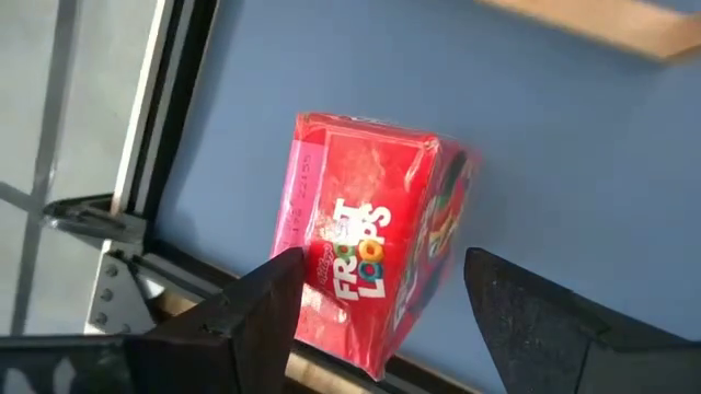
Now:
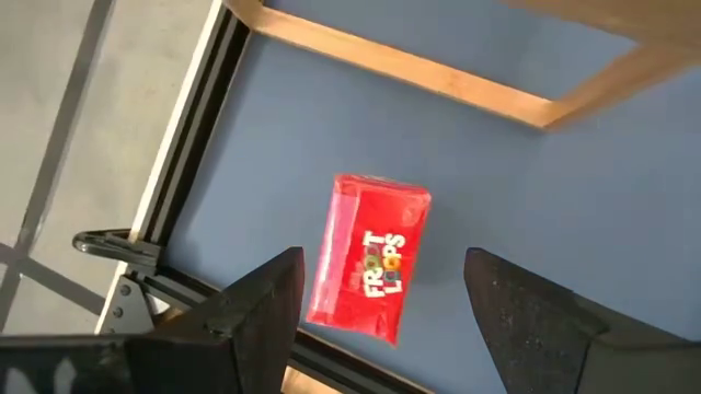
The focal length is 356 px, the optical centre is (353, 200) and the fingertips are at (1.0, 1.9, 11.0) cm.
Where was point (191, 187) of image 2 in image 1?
[178, 144]
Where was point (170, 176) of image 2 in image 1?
[149, 131]
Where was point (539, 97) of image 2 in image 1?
[664, 11]
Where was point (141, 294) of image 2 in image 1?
[131, 276]
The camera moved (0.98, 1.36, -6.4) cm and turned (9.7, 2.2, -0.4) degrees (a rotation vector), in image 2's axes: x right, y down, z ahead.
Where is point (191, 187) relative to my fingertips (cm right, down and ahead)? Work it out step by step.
Match in image 1: (178, 144)
Lens distortion: small
With the camera's turn undone = (178, 144) rotated by (-9.7, -2.2, 0.4) degrees = (163, 203)
Disparity in x = 163 - 191 = -28 px
Pixels from centre = 163 - 353 = -190 px
Depth = (focal length * move right - pixels from centre * move ahead) / disparity = (356 * 0.98 - (-190) * (-6.4)) / (-28) = (348.88 - 1216) / (-28) = -867.12 / (-28) = 31.0 cm
Right of the camera ~ -14.3 cm
Down from the camera ~ -1.1 cm
From the fingertips = (right, down, depth) - fingertips = (-14.3, -1.1, 31.0) - (1.0, 1.9, 11.0) = (-15.3, -3.0, 20.0) cm
Between the fingers? no
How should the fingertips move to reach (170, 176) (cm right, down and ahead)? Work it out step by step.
Match in image 1: (149, 131)
Lens distortion: small
With the camera's turn undone = (149, 131) rotated by (-9.7, -2.2, 0.4) degrees = (135, 190)
Disparity in x = 135 - 170 = -35 px
Pixels from centre = 135 - 353 = -218 px
Depth = (focal length * move right - pixels from centre * move ahead) / disparity = (356 * 0.98 - (-218) * (-6.4)) / (-35) = (348.88 - 1395.2) / (-35) = -1046.32 / (-35) = 29.9 cm
Right of the camera ~ -15.5 cm
Down from the camera ~ -2.0 cm
From the fingertips = (right, down, depth) - fingertips = (-15.5, -2.0, 29.9) - (1.0, 1.9, 11.0) = (-16.5, -3.9, 18.9) cm
Between the fingers? no
